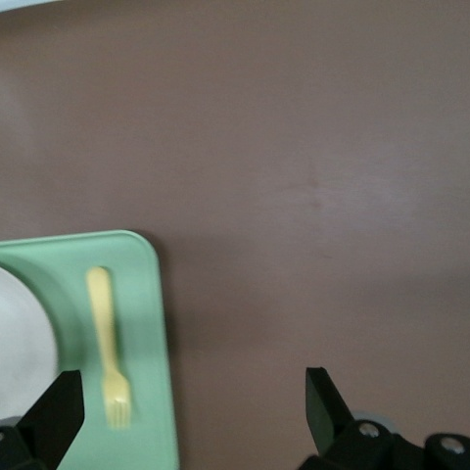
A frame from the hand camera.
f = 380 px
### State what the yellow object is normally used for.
It is normally used for picking up food and eating it.

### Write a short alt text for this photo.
Robot gripper above a green tray with a yellow fork

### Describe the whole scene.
A pale green tray sits at the lower left of a plain brown surface, holding a yellow fork and part of a round, whitish plate. Black gripper fingers reach in from the bottom edge of the photo. The rest of the surface is mostly empty, with a soft sheen on the right and a sliver of something pale in the top left corner.

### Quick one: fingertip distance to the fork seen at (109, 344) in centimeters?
23.7 cm.

